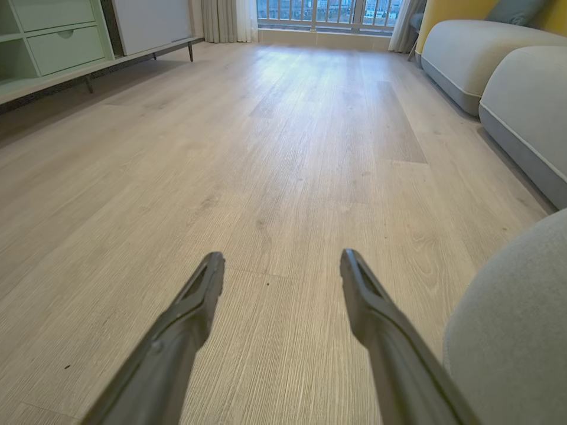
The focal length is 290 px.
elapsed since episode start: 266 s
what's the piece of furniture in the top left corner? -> a low cabinet on legs
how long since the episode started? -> It's been 266 s since the episode started.
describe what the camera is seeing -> A low view across a light wood floor in a living room, with gripper fingers in front, a low cabinet on the left, grey upholstered seating on the right and a window with a railing at the far end.
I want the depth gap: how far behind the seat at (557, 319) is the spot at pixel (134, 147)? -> 86.1 cm.
